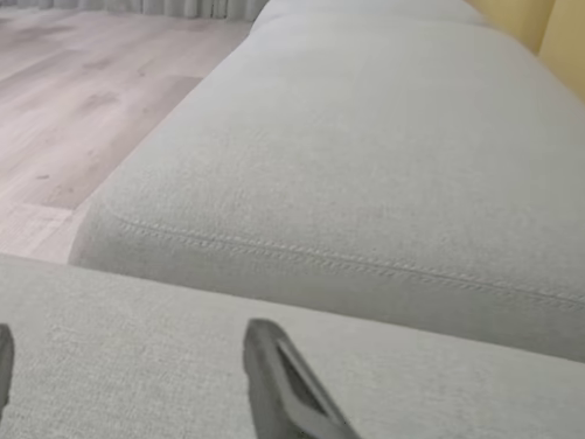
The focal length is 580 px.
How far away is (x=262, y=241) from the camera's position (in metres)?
0.48

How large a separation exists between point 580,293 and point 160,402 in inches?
13.73

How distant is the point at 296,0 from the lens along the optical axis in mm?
1700

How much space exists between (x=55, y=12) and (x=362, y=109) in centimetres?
337.5

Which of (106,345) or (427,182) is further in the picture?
(427,182)

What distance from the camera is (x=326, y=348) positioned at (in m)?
0.31

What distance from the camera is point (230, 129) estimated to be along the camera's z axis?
63.0cm

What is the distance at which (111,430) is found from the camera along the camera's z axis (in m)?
0.21

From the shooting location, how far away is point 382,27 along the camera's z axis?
1187 mm

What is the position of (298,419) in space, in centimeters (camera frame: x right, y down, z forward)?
(0.1, 2.9, 8.3)

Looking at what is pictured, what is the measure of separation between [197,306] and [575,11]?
1165 millimetres

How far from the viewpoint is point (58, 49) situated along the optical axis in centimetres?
255.0

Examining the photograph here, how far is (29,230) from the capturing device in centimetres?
109.3

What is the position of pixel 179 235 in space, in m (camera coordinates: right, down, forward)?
(-0.093, 0.012, 0.483)

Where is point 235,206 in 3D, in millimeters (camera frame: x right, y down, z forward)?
(-48, -12, 505)

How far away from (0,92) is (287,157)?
5.570 ft

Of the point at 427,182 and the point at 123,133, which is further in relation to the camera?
the point at 123,133

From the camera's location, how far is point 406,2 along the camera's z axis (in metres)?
1.65

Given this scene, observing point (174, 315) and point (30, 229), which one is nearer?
point (174, 315)

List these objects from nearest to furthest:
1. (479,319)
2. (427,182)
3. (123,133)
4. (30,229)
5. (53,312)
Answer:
(53,312) → (479,319) → (427,182) → (30,229) → (123,133)

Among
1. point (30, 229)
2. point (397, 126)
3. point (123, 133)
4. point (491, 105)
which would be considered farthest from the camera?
point (123, 133)

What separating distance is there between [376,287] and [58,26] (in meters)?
3.12

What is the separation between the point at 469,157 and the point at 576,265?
0.510 feet
